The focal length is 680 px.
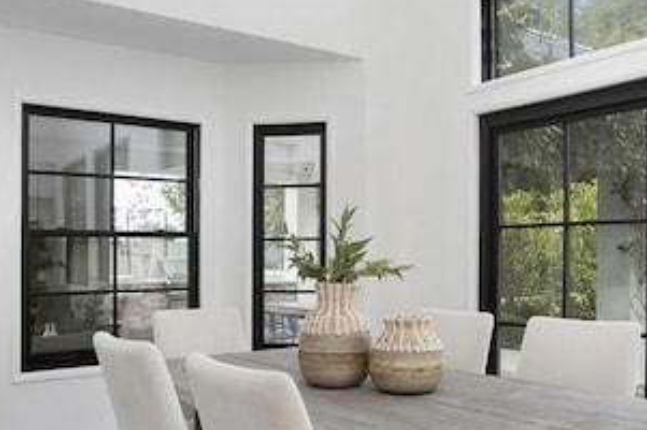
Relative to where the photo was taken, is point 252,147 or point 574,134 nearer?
point 574,134

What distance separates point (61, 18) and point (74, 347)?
1.85 meters

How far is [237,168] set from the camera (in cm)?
448

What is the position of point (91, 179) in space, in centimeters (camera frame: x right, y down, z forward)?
(-138, -20, 413)

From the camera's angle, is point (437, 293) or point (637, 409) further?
point (437, 293)

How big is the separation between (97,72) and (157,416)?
2.74 m

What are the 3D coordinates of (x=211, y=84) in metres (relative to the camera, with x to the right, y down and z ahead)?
(-0.71, -0.84, 4.47)

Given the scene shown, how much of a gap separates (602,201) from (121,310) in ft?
9.38

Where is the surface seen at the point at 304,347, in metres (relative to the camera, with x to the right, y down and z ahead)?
(-0.06, 0.44, 2.21)

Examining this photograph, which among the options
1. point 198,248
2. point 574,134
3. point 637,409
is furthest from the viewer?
point 198,248

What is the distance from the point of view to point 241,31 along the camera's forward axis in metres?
3.89

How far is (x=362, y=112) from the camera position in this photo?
4.33 metres

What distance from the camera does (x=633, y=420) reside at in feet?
5.56

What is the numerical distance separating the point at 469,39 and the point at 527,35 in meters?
0.36

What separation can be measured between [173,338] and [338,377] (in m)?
1.14

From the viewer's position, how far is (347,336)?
2173 mm

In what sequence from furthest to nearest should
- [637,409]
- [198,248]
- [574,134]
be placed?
1. [198,248]
2. [574,134]
3. [637,409]

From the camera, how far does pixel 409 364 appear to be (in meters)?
1.99

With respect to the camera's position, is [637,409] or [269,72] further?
[269,72]

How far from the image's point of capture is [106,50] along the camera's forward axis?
13.4ft

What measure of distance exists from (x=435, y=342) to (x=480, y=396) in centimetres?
21

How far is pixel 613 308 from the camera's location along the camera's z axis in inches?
132

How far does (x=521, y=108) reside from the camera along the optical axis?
3.79 metres
